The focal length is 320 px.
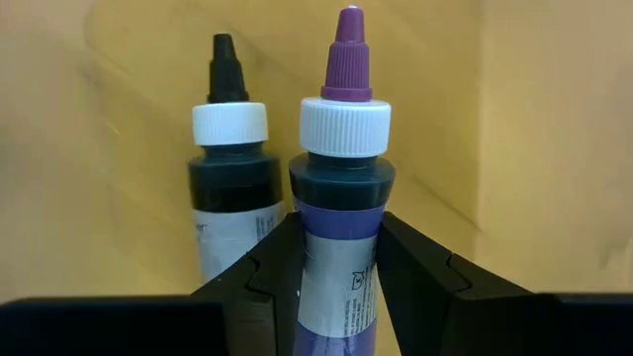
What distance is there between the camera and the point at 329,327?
0.326ft

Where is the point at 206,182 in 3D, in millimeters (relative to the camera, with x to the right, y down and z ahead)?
(-40, 1, 116)

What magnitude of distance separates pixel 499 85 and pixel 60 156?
201mm

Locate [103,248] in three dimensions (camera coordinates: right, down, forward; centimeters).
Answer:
(-10.4, 3.4, 15.6)

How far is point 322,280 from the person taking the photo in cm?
9.7

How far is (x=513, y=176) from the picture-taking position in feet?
0.48

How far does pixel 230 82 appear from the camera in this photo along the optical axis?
11.8 centimetres

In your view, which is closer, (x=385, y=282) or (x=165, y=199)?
(x=385, y=282)

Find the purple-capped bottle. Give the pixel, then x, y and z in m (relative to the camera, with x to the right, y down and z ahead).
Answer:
[342, 188], at (0.007, 0.003, 0.088)

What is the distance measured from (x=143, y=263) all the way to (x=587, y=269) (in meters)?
0.21

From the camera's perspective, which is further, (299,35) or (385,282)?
(299,35)

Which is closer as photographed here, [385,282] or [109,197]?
[385,282]

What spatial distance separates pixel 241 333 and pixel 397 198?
116 mm

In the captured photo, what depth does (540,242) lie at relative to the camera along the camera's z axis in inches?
5.94

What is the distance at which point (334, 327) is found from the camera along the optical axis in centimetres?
9.9

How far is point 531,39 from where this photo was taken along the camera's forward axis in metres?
0.14

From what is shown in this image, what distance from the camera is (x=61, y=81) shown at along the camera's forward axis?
142 millimetres

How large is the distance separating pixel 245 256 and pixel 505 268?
0.14 metres
